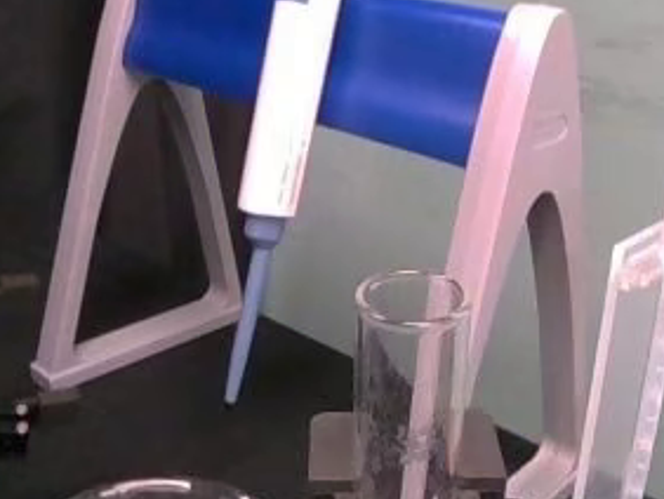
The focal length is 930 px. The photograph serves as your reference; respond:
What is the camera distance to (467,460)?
150 millimetres

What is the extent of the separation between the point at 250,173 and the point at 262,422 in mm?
205

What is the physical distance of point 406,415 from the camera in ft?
0.474

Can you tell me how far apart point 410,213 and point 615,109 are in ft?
0.874

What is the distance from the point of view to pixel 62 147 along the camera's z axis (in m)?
0.912

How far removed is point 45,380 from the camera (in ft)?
1.952

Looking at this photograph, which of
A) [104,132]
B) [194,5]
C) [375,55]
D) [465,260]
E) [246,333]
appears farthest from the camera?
[104,132]

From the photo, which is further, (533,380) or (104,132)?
(533,380)

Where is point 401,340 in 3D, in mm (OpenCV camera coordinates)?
(10, 13, 141)

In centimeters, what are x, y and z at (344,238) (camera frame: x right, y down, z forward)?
(1.5, -1.4, 106.7)

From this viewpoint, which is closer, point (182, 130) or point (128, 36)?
point (128, 36)

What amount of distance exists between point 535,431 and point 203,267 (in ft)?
1.354

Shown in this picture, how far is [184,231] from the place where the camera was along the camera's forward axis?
1080mm

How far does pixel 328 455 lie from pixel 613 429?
29.2 centimetres

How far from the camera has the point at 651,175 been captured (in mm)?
804

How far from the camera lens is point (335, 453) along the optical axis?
0.500ft

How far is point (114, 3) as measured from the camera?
0.544 meters

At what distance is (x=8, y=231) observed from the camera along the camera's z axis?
2.639 ft

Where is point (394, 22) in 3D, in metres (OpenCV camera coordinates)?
(0.029, -0.105, 0.420)

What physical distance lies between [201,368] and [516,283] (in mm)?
410

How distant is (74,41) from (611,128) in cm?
50.8

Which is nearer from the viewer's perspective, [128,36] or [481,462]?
[481,462]

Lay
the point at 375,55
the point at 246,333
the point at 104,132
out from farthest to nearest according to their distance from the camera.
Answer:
1. the point at 104,132
2. the point at 246,333
3. the point at 375,55
